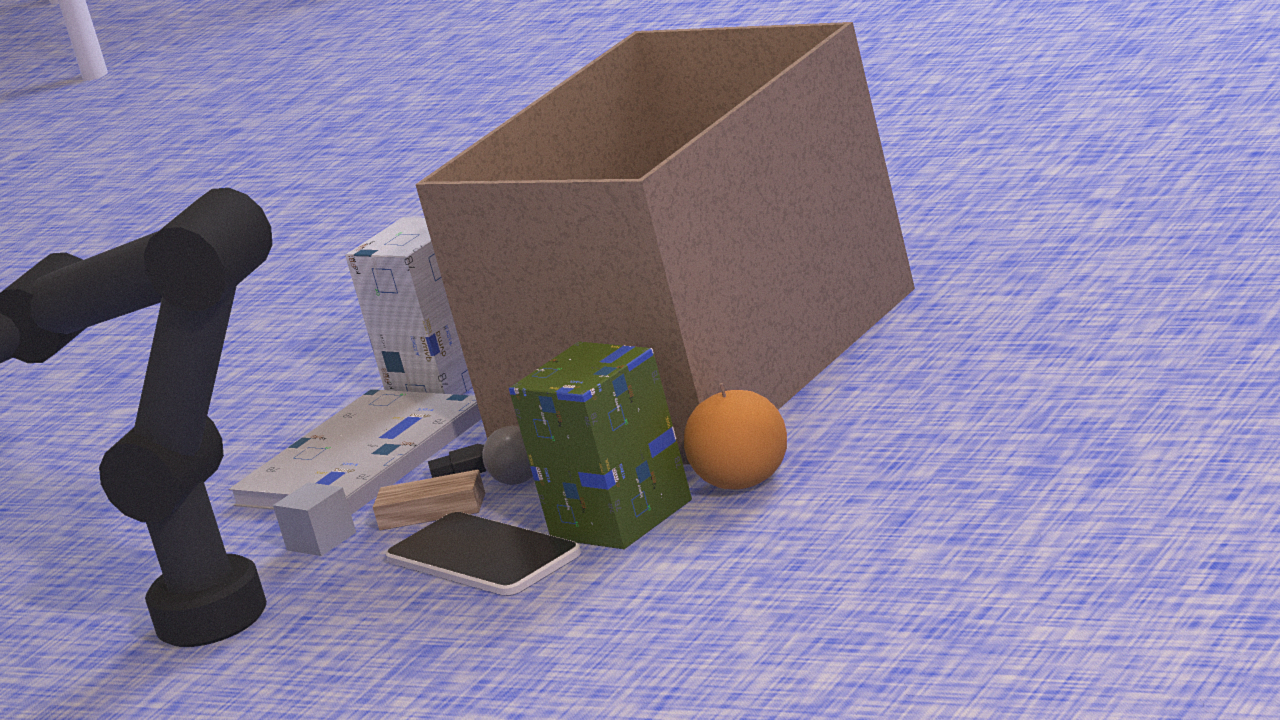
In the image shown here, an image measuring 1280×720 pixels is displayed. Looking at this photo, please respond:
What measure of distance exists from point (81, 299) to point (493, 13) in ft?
4.253

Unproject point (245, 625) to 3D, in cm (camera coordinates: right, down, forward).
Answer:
(-27.3, 18.4, 258.2)

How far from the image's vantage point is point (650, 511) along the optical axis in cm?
257.2

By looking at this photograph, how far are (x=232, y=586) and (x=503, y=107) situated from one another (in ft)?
3.518

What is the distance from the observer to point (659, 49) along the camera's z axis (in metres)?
2.895

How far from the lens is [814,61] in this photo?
2748mm

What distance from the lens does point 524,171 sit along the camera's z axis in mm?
2785

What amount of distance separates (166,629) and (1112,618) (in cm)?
68.4

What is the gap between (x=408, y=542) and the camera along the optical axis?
2.636 meters

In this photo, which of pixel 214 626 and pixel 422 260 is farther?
pixel 422 260

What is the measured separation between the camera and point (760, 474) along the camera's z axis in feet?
8.457

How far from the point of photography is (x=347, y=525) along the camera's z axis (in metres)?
2.690

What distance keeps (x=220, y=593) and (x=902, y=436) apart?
1.600 feet

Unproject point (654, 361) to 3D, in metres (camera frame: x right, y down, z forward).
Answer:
(0.010, 0.001, 2.564)

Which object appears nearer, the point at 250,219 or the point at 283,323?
the point at 250,219

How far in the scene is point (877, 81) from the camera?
3356mm

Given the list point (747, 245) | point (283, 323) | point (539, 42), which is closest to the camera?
point (747, 245)
